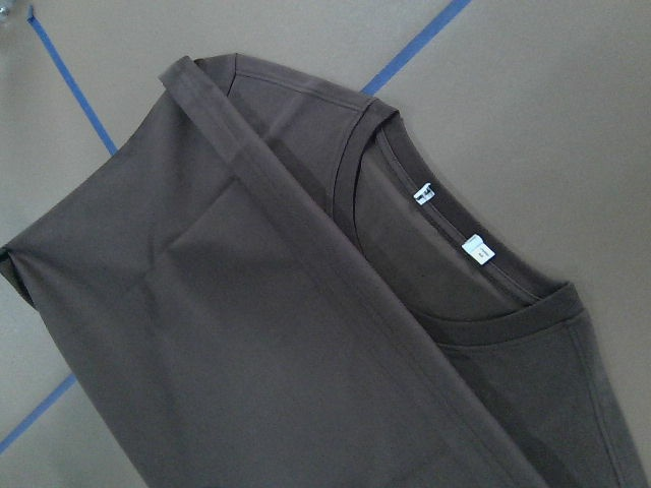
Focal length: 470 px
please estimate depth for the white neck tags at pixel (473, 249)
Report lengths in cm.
31.7 cm
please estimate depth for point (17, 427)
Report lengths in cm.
50.2 cm
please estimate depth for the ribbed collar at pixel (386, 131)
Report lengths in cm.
34.2 cm
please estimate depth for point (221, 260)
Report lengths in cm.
40.0 cm
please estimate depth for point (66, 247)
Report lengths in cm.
47.0 cm
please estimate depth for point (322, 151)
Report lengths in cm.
36.2 cm
